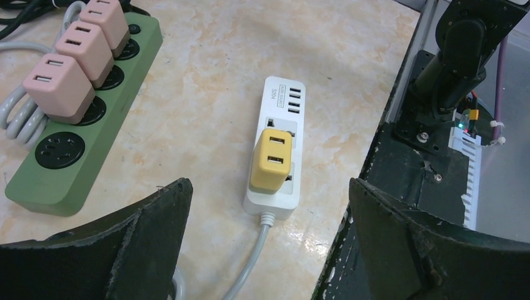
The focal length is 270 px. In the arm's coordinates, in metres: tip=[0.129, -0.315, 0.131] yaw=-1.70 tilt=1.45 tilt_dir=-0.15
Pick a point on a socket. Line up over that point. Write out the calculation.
Socket: at (50, 190)
Where the gripper would land: (250, 240)
Gap right in the image ≈ -0.164 m
Gap up in the image ≈ 0.023 m
Image right, in the arm's axes = (cos(yaw), sin(yaw)) = (cos(-1.70), sin(-1.70)) = (-0.129, -0.992)
Image up, in the arm's axes = (-sin(yaw), cos(yaw)) = (0.992, -0.129)
Move = gap right · image right + gap up · image up = -0.164 · (-0.129, -0.992) + 0.023 · (0.992, -0.129) = (0.044, 0.160) m
New position = tip + move = (0.129, -0.315) + (0.044, 0.160) = (0.173, -0.155) m
Distance to move = √(0.044² + 0.160²) = 0.166 m
Already lined up (within 0.02 m)? 0.166 ≥ 0.02, so no
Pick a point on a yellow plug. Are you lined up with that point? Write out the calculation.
Yellow plug: at (271, 160)
Where the gripper would land: (250, 240)
Gap right in the image ≈ 0.008 m
Gap up in the image ≈ 0.041 m
Image right, in the arm's axes = (cos(yaw), sin(yaw)) = (cos(-1.70), sin(-1.70)) = (-0.129, -0.992)
Image up, in the arm's axes = (-sin(yaw), cos(yaw)) = (0.992, -0.129)
Move = gap right · image right + gap up · image up = 0.008 · (-0.129, -0.992) + 0.041 · (0.992, -0.129) = (0.040, -0.013) m
New position = tip + move = (0.129, -0.315) + (0.040, -0.013) = (0.169, -0.328) m
Distance to move = √(0.040² + (-0.013)²) = 0.042 m
Lined up (within 0.02 m)? 0.042 ≥ 0.02, so no
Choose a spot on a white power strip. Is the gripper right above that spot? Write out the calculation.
White power strip: at (282, 110)
Where the gripper would land: (250, 240)
Gap right in the image ≈ 0.026 m
Gap up in the image ≈ 0.130 m
Image right, in the arm's axes = (cos(yaw), sin(yaw)) = (cos(-1.70), sin(-1.70)) = (-0.129, -0.992)
Image up, in the arm's axes = (-sin(yaw), cos(yaw)) = (0.992, -0.129)
Move = gap right · image right + gap up · image up = 0.026 · (-0.129, -0.992) + 0.130 · (0.992, -0.129) = (0.126, -0.043) m
New position = tip + move = (0.129, -0.315) + (0.126, -0.043) = (0.255, -0.358) m
Distance to move = √(0.126² + (-0.043)²) = 0.133 m
Lined up (within 0.02 m)? 0.133 ≥ 0.02, so no
